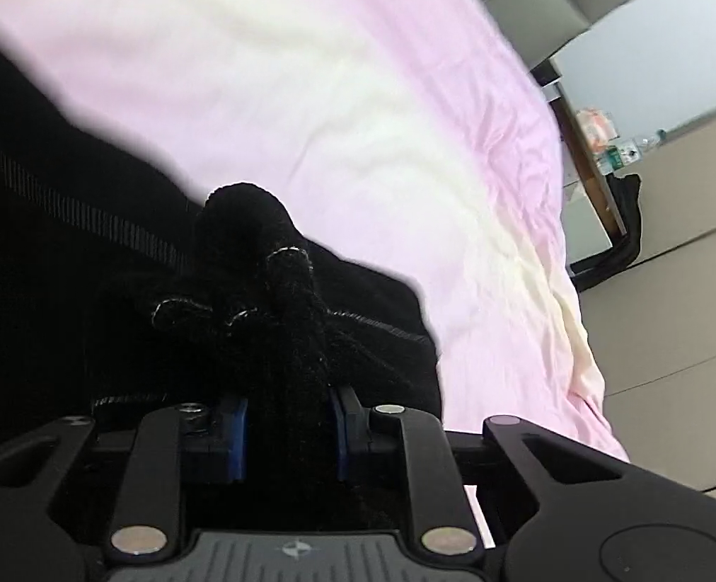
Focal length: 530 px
Query: Is the distance from the camera to the point at (429, 222) greater than the distance to the pink bed sheet at (292, 23)? Yes or no?
Result: yes
Query: Is the distance from the camera to the point at (472, 237) greater than the distance to the point at (383, 97)? Yes or no?
Result: yes
Query: Is the distance from the camera to the point at (677, 434) greater than the distance to the point at (289, 47)? Yes or no?
Result: yes
Query: Is the distance from the camera to the point at (452, 241) greater than the distance to the point at (499, 23)? Yes or no?
Result: no
Query: How far from the pink bed sheet at (292, 23) is the point at (383, 97)?
Result: 5.0 in
Query: Can you estimate how far the point at (429, 222) is from the point at (289, 47)?
Result: 8.1 in
Query: Estimate the distance that separates the point at (472, 237) and the point at (452, 241).
Result: 2.5 in
